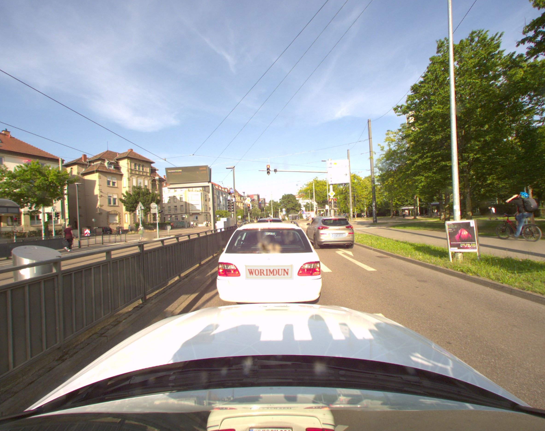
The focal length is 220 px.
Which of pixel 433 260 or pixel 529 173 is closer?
pixel 433 260

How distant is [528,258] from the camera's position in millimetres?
6106

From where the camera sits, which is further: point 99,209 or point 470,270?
point 99,209

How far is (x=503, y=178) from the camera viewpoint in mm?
13692

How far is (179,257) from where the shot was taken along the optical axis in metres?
5.09

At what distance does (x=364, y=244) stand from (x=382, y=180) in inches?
567

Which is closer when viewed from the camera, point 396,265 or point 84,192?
point 396,265

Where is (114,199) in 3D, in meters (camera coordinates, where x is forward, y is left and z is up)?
(46.45, 32.98, 3.14)

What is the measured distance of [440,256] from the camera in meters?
7.41

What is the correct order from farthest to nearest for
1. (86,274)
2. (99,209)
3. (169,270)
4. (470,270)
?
(99,209)
(470,270)
(169,270)
(86,274)

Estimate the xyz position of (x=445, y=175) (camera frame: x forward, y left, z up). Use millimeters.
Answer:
(14499, -10985, 2530)

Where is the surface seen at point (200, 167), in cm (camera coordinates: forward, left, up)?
(854, 278, 178)

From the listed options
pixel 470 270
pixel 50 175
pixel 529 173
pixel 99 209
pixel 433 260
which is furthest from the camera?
pixel 99 209

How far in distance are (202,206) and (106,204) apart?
3329 cm

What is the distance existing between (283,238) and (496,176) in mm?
18466

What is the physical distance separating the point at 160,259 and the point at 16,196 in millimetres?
36834

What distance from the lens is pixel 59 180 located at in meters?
28.2

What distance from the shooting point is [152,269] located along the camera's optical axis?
13.0ft

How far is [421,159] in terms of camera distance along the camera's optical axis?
48.2ft

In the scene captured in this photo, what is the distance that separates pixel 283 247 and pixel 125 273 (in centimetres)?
235

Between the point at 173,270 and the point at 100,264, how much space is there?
2.10 meters

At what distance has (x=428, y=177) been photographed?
1567cm

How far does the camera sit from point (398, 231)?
16818 millimetres
